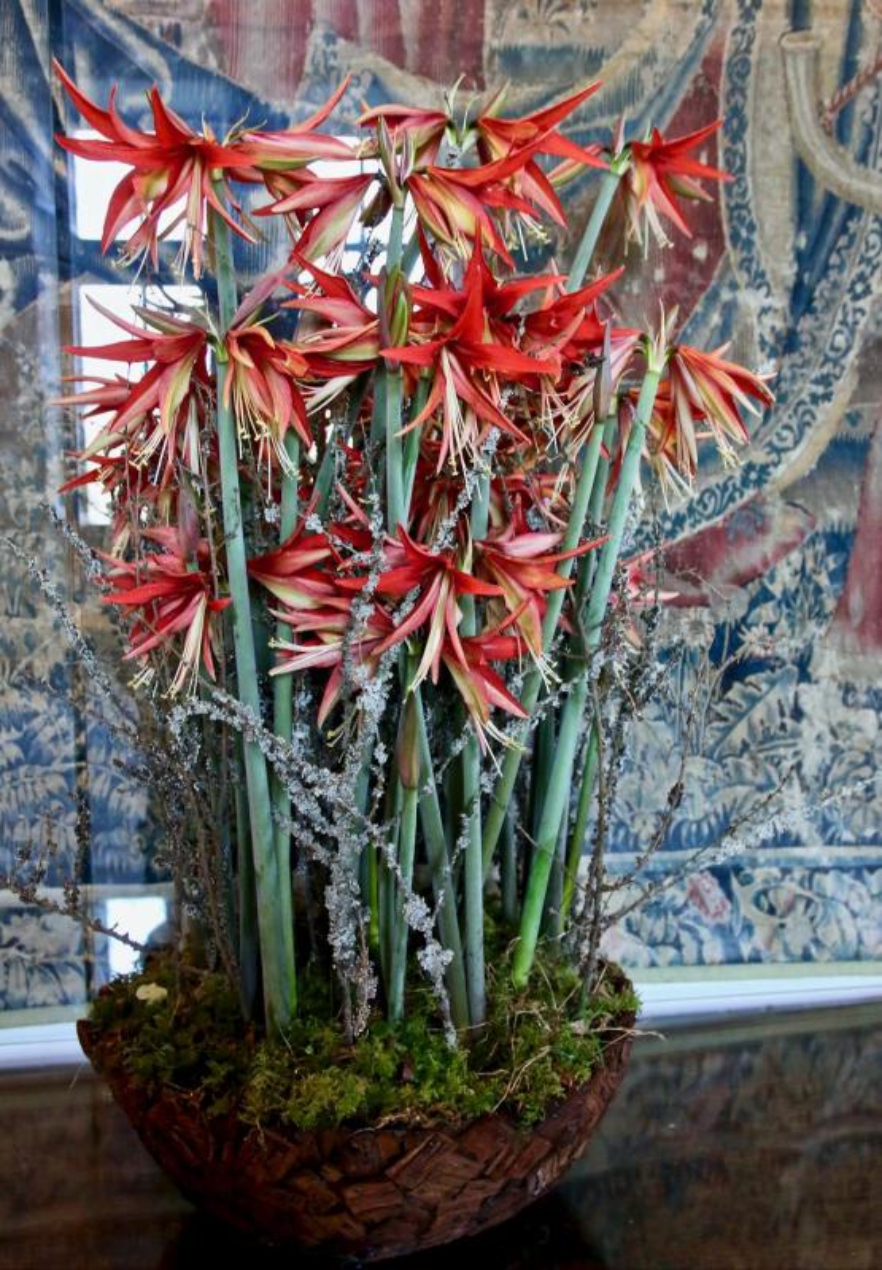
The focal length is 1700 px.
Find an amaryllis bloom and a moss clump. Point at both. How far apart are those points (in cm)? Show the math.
Amaryllis bloom: pixel (185, 167), depth ≈ 107.2 cm
Moss clump: pixel (369, 1065), depth ≈ 117.9 cm
Difference across the image ≈ 60.4 cm
Depth difference = 117.9 - 107.2 = 10.7 cm
Total distance = sqrt(difference across the image^2 + depth difference^2) = sqrt(60.4^2 + 10.7^2) = 61.3 cm
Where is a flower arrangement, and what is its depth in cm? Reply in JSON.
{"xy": [390, 536], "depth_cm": 111.7}
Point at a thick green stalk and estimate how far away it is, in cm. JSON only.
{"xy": [250, 690], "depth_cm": 116.8}
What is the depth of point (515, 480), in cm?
125.4
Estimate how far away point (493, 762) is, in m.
1.26
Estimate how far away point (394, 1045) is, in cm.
120.6
